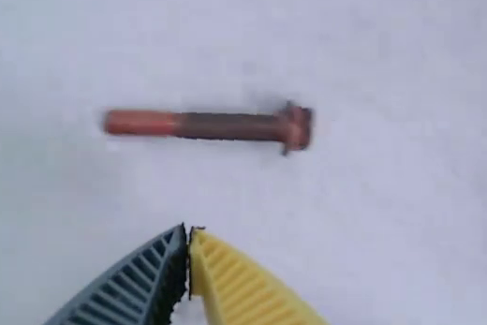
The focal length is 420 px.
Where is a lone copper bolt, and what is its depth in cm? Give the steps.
Position in the image: (207, 124)
Edge pixels: (118, 135), (312, 126)
Size in the image = √((312 − 118)² + (135 − 126)²) = 194 px
Actual size ≈ 7.7 cm
Distance = focal length × actual size ÷ size in the image = 420 × 7.7 ÷ 194 = 16.7 cm
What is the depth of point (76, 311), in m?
0.093
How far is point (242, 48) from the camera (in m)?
0.156
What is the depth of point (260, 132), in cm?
16.6
